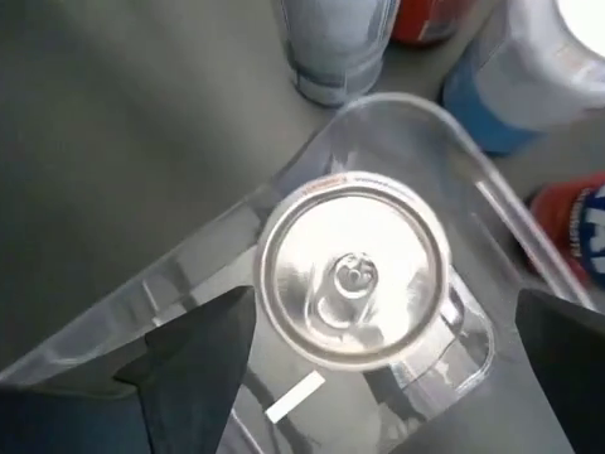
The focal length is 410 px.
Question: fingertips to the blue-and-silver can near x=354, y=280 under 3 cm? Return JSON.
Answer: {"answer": true}

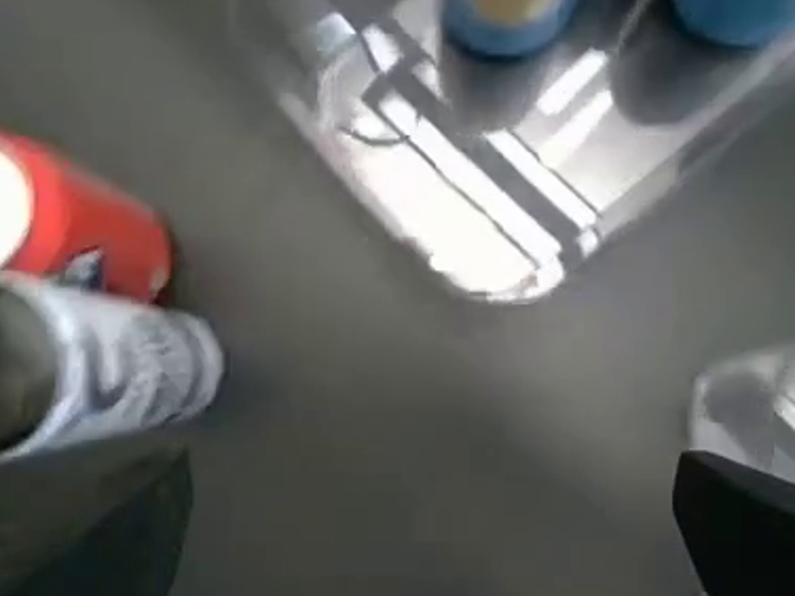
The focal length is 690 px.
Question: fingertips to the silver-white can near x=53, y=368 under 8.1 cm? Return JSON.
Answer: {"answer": false}

